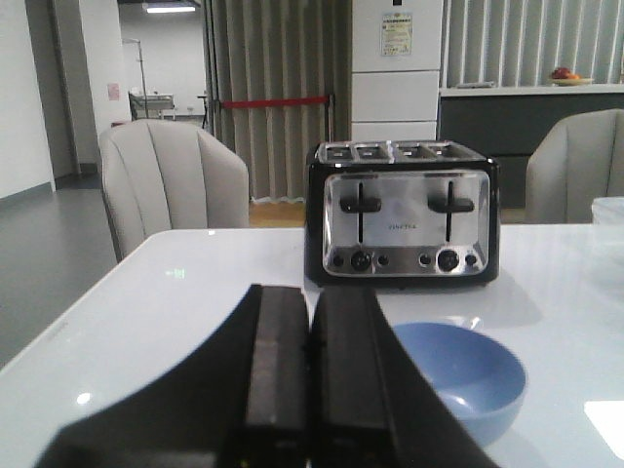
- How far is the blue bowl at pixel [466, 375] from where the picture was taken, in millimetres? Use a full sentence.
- Measured from the camera, the blue bowl at pixel [466, 375] is 434 mm away.
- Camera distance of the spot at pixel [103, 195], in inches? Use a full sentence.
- The range from the camera to the spot at pixel [103, 195] is 55.4 in.
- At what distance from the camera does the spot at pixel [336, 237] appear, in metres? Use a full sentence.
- Looking through the camera, the spot at pixel [336, 237] is about 0.638 m away.
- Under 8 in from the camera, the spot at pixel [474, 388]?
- no
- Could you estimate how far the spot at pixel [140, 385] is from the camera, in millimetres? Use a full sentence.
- The spot at pixel [140, 385] sits 454 mm from the camera.
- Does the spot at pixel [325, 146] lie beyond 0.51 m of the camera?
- yes
